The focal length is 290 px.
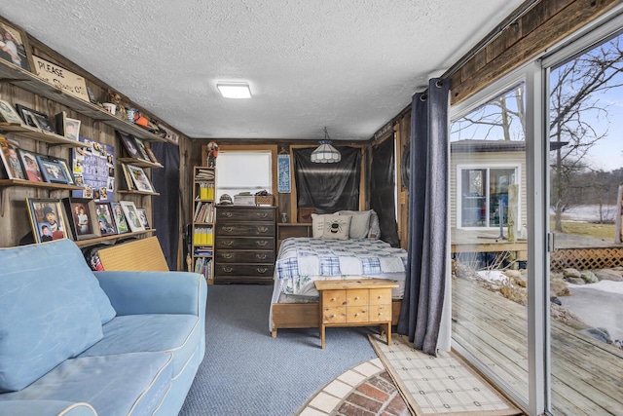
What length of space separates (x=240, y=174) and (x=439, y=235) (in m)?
3.37

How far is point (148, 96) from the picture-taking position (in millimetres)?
2816

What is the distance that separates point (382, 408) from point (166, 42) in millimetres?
2558

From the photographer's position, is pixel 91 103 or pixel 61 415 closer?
pixel 61 415

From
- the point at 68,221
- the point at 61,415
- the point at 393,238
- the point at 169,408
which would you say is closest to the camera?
the point at 61,415

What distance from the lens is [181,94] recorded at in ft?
9.02

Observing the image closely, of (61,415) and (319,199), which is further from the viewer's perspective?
(319,199)

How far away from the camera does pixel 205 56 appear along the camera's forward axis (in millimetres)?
2020

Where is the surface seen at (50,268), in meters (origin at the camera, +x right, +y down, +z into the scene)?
(-1.21, 0.28, 1.34)

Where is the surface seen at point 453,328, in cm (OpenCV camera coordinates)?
(119, 101, 242)

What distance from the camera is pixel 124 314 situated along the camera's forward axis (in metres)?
1.77

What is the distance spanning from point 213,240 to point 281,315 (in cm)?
215

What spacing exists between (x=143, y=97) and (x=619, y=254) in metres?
3.59

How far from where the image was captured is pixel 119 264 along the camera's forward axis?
7.74ft

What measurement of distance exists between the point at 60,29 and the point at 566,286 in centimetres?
315

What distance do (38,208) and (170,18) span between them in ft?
4.60

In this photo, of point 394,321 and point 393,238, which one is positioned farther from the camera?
point 393,238

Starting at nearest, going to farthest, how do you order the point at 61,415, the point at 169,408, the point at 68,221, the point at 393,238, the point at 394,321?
the point at 61,415, the point at 169,408, the point at 68,221, the point at 394,321, the point at 393,238

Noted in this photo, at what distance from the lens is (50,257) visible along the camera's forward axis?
138 centimetres

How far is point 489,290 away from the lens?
7.07ft

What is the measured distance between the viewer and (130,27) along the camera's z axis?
170cm

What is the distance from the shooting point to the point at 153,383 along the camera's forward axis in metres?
1.11

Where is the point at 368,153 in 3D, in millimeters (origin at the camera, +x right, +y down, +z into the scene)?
(908, -869, 4602)
